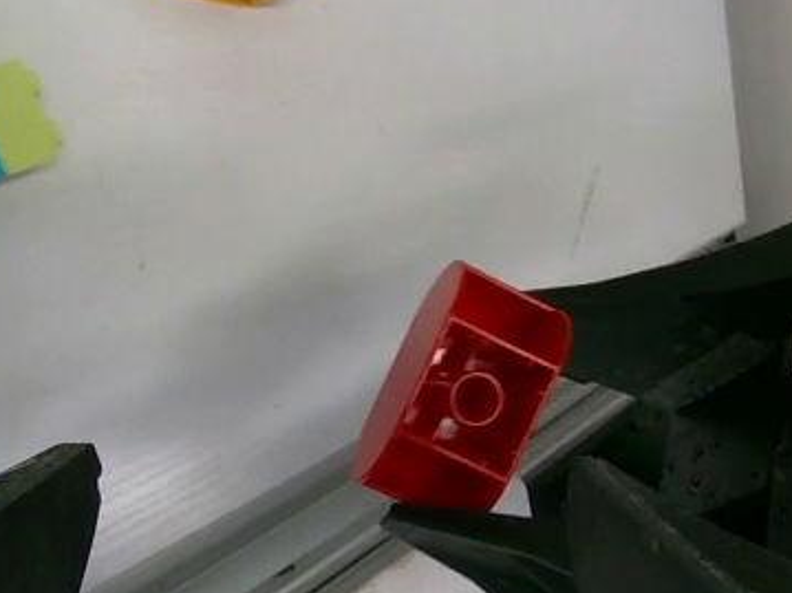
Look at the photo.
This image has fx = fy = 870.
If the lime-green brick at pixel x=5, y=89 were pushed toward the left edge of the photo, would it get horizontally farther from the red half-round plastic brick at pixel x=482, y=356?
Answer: Yes
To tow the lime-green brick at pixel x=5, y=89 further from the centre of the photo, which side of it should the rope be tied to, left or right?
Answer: Left
